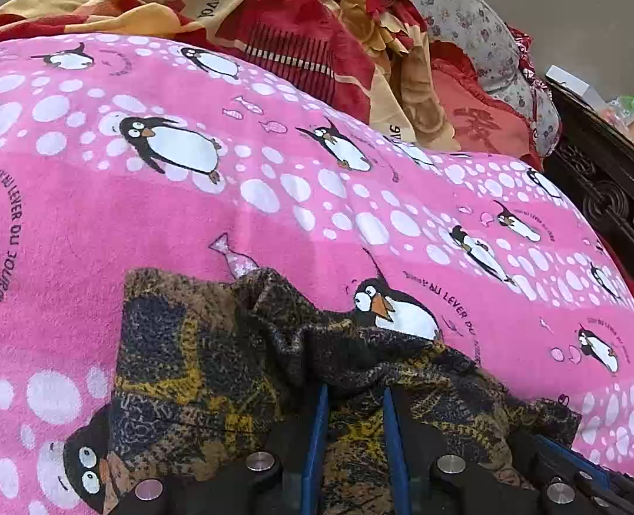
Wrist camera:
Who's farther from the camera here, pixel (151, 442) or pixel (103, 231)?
pixel (103, 231)
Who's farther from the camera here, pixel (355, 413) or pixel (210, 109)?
pixel (210, 109)
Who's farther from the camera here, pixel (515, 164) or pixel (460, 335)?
pixel (515, 164)
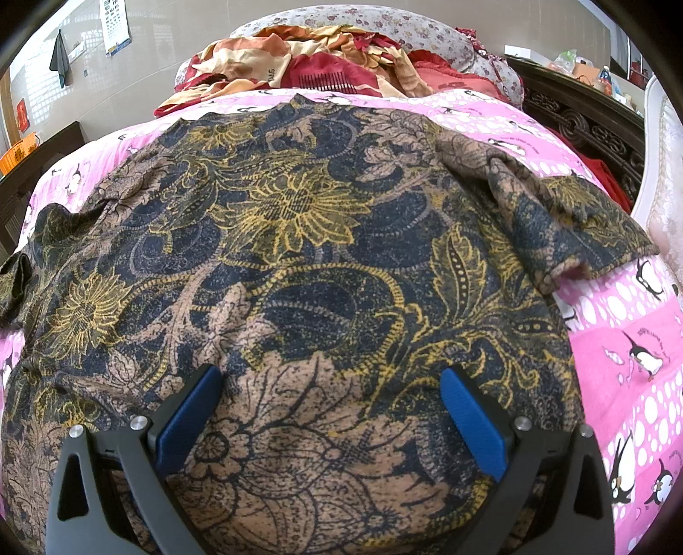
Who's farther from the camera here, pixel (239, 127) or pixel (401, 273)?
pixel (239, 127)
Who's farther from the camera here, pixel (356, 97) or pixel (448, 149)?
pixel (356, 97)
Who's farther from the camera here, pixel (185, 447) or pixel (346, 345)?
pixel (346, 345)
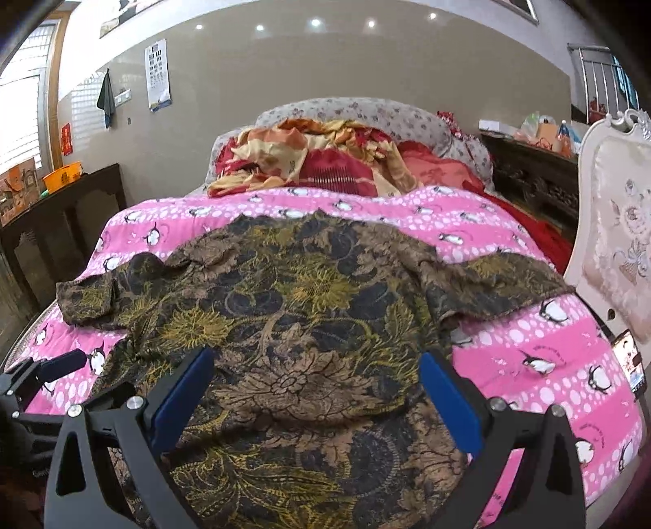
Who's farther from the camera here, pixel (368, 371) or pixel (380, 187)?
pixel (380, 187)
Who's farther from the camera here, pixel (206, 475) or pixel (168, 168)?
pixel (168, 168)
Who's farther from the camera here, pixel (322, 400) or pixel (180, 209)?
pixel (180, 209)
